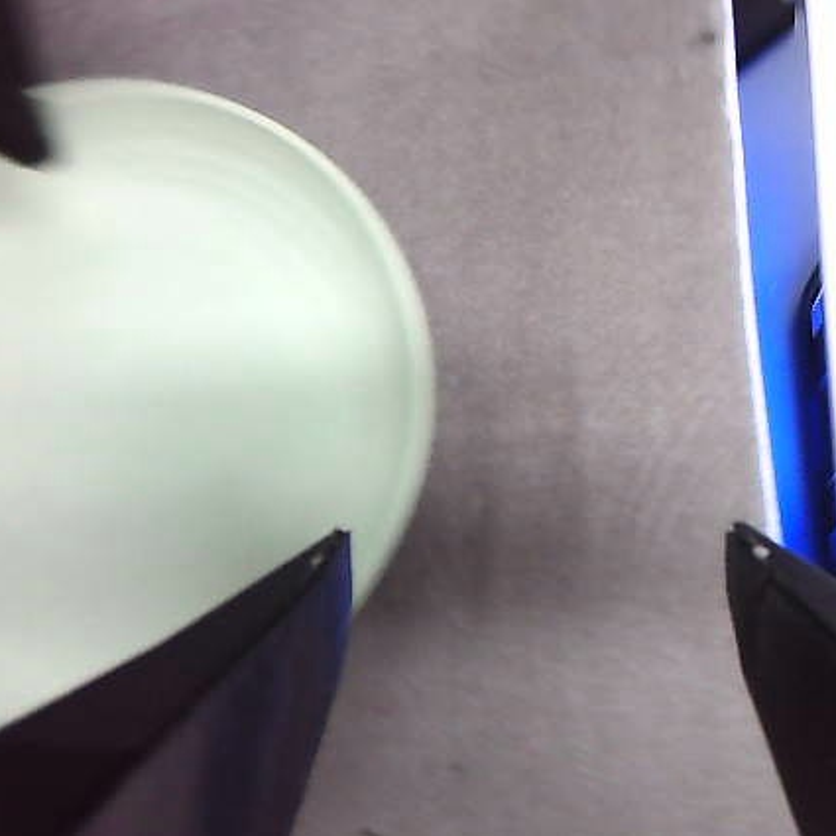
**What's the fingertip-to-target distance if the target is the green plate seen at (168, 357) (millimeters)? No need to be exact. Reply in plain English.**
The gap is 183 millimetres.

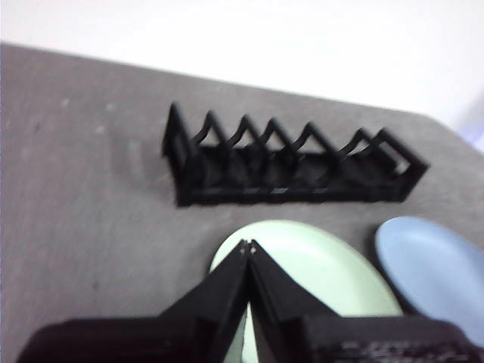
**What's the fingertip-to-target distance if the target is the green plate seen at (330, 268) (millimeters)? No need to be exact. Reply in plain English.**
The gap is 294 millimetres.

